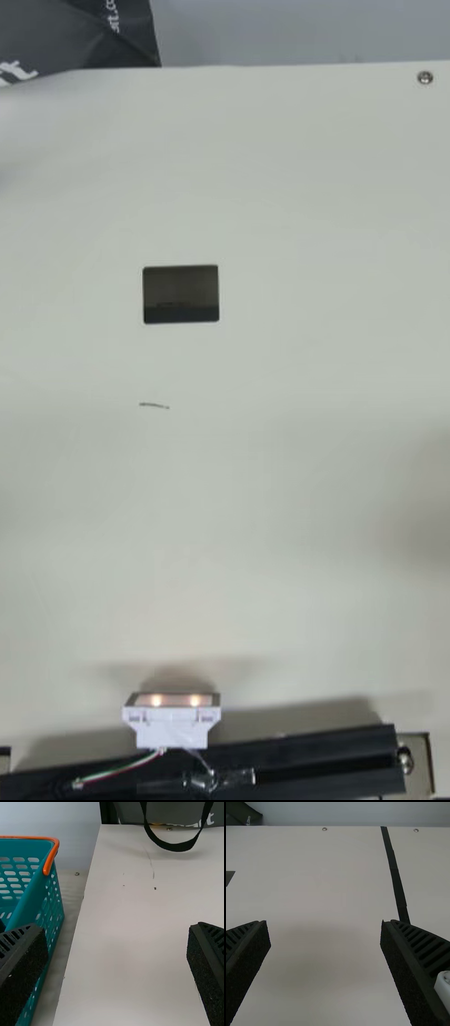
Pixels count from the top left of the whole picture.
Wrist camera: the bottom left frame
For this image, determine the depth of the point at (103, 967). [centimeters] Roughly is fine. 31 cm
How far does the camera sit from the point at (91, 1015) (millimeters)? 269 mm
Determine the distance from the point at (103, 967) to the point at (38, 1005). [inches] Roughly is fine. 8 in
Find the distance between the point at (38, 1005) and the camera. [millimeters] 425 mm
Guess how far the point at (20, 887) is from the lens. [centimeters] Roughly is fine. 54 cm
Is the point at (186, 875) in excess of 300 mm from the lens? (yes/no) Yes
